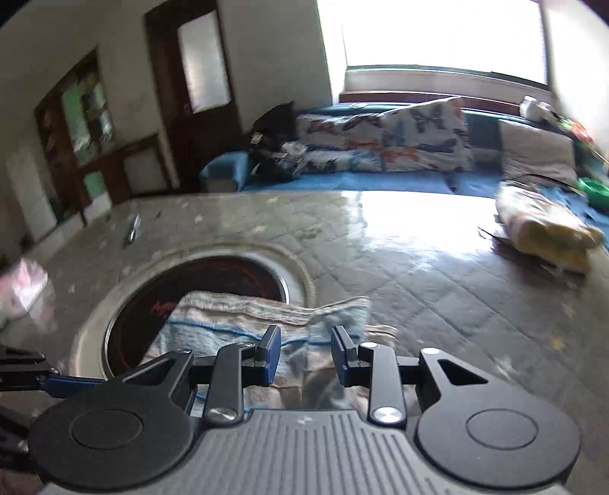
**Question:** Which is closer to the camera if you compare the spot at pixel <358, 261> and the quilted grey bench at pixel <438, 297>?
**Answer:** the quilted grey bench at pixel <438, 297>

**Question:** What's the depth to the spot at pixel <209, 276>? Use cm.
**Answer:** 36.1 cm

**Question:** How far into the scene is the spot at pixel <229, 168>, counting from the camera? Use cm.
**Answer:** 143.1 cm

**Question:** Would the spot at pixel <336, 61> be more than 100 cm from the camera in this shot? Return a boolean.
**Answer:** true

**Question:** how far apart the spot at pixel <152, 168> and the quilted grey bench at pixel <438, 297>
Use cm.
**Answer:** 305.9 cm

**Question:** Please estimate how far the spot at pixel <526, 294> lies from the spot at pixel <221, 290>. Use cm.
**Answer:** 36.2 cm

